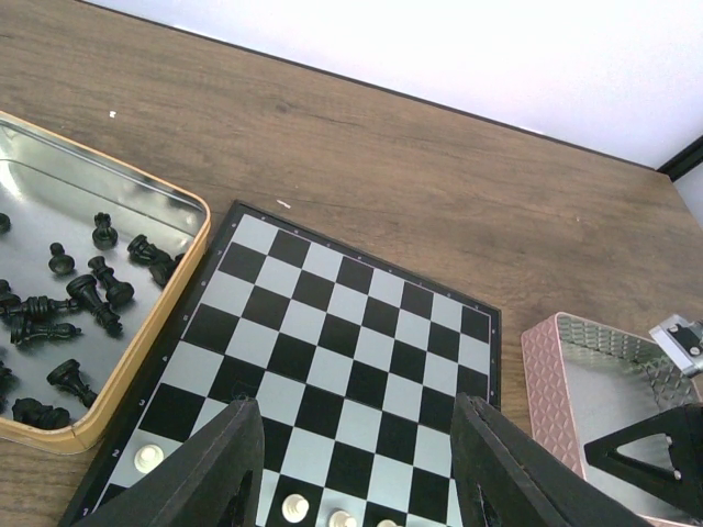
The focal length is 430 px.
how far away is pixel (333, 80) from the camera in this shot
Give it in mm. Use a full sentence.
Seen from the camera, pixel (333, 80) lies at a depth of 566 millimeters.
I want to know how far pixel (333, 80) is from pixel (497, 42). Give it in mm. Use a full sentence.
A string stretched from pixel (333, 80) to pixel (497, 42) would measure 234 millimeters.
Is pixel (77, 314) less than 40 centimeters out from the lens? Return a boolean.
True
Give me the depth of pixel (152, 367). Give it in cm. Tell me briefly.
Pixel (152, 367) has a depth from the camera of 28.7 centimeters.
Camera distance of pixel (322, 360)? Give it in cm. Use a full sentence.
In this image, the depth of pixel (322, 360) is roughly 33.4 centimeters.
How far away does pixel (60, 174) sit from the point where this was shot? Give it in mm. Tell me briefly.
From the lens, pixel (60, 174) is about 329 millimeters away.
